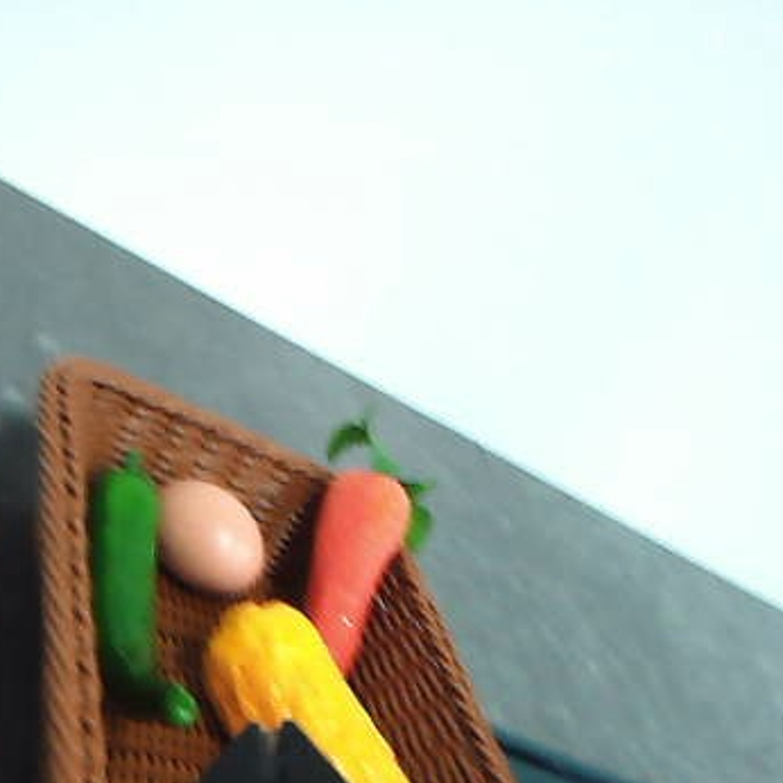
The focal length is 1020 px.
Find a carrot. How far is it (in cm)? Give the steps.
Pixel: (351, 557)
Edges: (311, 563), (384, 576)
Span in pixels = √((384 - 311)² + (576 - 563)²) = 74 px
Physical span ≈ 3.4 cm
Depth = focal length × physical span / span in pixels = 1020 × 3.4 / 74 = 46.9 cm
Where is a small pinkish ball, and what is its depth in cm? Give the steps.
Pixel: (207, 537)
Edges: (212, 483), (212, 594)
Span in pixels = 594 - 483 = 111 px
Physical span ≈ 4.8 cm
Depth = focal length × physical span / span in pixels = 1020 × 4.8 / 111 = 44.1 cm
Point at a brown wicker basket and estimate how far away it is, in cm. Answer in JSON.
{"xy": [78, 709], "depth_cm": 28.4}
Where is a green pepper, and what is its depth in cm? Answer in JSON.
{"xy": [132, 587], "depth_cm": 38.3}
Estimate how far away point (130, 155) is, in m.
0.722
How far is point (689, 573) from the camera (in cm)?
102.3
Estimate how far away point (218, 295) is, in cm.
79.9
